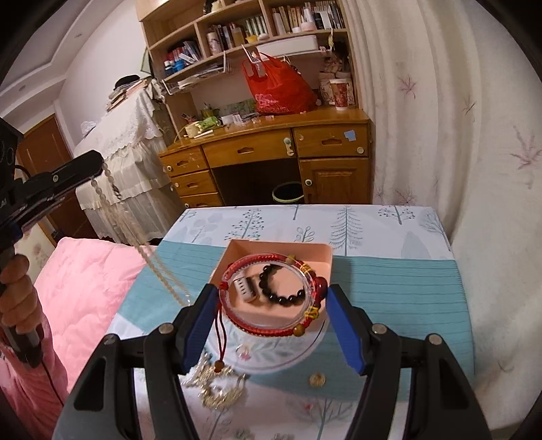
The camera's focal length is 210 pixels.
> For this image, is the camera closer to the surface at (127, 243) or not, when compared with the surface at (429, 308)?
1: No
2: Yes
1
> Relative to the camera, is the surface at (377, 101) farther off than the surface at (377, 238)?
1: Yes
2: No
1
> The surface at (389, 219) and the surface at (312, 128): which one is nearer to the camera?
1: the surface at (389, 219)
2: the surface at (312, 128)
1
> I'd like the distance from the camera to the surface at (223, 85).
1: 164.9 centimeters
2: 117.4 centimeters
2
